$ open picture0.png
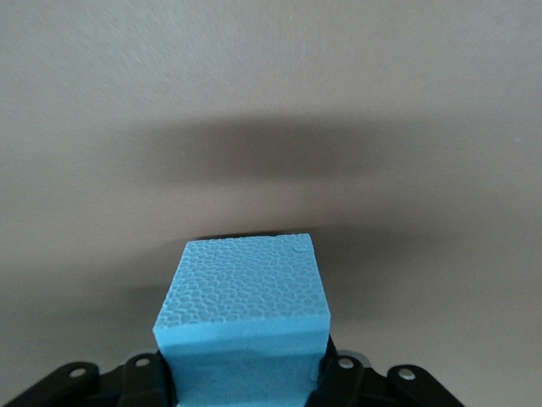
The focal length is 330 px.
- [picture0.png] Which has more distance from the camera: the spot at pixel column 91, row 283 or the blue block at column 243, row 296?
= spot at pixel column 91, row 283
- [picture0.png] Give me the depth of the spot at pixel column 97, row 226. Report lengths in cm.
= 16.9
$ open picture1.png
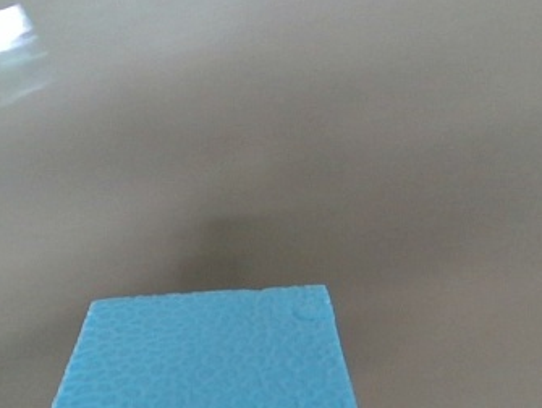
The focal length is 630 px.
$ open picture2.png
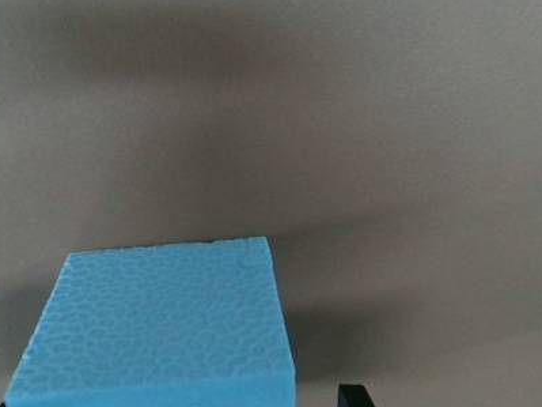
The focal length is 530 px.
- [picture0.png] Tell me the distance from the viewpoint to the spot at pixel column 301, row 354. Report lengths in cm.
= 12.1
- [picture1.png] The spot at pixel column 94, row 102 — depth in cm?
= 23.9
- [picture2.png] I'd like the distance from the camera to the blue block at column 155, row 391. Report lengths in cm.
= 10.7
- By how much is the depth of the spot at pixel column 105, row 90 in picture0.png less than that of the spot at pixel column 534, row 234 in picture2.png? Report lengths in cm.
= 2.4
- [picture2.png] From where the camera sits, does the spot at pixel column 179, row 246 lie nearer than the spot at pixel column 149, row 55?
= No
